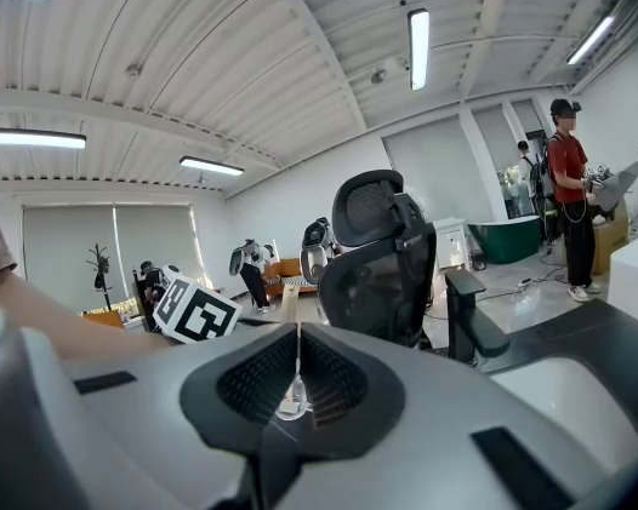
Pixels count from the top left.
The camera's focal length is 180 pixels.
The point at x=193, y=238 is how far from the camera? 3.74 m
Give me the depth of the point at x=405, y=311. 0.60 m
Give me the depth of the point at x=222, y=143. 2.28 m
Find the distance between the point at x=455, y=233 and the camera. 2.36 m
